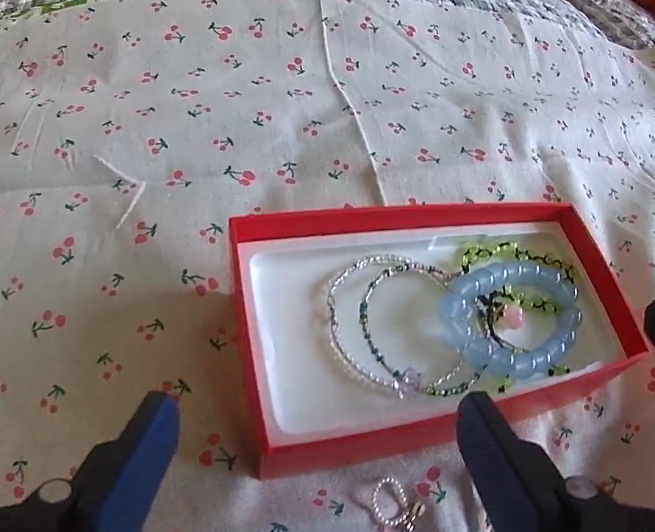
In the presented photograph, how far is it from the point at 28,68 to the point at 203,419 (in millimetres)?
299

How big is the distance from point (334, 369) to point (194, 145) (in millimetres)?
165

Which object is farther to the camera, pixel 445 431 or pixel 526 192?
pixel 526 192

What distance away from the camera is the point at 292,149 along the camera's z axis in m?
0.272

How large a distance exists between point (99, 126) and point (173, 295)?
0.126 metres

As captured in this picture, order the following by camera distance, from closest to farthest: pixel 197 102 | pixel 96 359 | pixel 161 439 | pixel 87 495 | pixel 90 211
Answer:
pixel 87 495 < pixel 161 439 < pixel 96 359 < pixel 90 211 < pixel 197 102

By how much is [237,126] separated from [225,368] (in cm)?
15.3

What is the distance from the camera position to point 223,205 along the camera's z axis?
23.8cm

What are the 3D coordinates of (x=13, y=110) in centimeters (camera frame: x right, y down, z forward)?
(-21.8, -11.2, 24.8)

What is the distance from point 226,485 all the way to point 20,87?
316mm

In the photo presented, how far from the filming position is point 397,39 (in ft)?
1.130

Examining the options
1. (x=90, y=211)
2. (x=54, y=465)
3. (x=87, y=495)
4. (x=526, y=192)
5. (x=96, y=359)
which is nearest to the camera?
(x=87, y=495)

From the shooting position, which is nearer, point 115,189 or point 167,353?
point 167,353

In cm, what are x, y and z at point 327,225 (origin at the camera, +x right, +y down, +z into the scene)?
(0.0, -1.6, 18.6)

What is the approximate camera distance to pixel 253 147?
0.871 ft

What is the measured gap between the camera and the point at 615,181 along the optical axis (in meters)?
0.324

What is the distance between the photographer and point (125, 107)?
10.06 inches

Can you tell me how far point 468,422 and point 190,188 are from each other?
19.3 centimetres

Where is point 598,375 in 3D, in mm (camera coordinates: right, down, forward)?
(116, 45, 164)

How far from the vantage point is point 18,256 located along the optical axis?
0.649ft

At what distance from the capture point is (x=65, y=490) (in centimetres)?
6.7

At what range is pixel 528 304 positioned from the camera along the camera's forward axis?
0.197 m

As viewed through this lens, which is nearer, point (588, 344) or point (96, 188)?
point (588, 344)
